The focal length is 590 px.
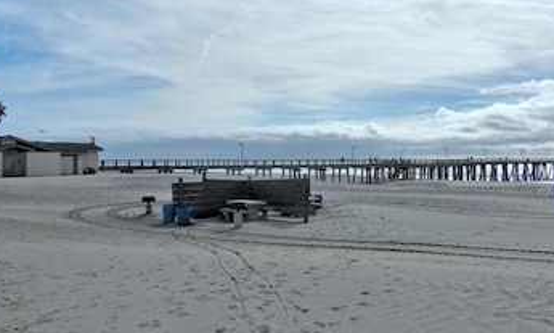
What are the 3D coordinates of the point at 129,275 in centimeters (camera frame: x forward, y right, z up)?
(921, -220, -164)

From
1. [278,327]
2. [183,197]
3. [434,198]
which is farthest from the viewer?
[434,198]

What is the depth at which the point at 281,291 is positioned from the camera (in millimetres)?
8059

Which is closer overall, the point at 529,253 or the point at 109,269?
the point at 109,269

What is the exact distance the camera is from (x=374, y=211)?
71.7ft

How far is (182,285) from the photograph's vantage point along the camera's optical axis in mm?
8522

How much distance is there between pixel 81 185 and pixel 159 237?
21.9 metres

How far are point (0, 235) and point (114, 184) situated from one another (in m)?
23.8

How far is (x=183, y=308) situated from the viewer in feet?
23.8

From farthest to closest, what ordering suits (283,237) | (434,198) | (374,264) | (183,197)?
(434,198)
(183,197)
(283,237)
(374,264)

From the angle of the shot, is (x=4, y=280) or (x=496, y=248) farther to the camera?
(x=496, y=248)

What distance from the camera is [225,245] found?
13286 mm

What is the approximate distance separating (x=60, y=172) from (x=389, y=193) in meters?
30.9

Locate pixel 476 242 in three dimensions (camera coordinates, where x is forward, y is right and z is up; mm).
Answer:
(14038, 4896, -1863)

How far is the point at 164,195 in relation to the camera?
31.1 meters

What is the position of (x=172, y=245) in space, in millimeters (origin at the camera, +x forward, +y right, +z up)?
(13202, -2238, -1712)

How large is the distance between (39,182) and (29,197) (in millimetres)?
10390

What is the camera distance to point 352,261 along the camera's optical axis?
1070cm

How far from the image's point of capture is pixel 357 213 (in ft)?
69.6

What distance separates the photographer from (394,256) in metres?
11.5

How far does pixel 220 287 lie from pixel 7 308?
2.61 metres

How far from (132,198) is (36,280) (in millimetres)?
20361
